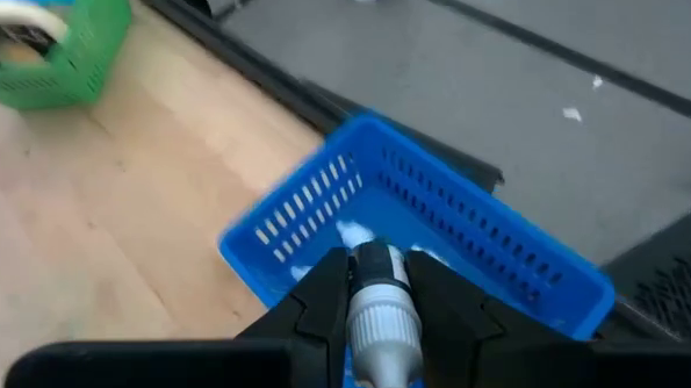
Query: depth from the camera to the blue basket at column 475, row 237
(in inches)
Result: 8.1
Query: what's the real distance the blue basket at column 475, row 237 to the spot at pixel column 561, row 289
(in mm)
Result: 47
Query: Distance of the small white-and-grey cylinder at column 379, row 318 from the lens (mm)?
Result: 71
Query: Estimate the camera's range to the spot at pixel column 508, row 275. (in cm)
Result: 20.4
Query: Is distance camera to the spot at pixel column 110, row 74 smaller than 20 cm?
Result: No
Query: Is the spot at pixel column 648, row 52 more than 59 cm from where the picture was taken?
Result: Yes
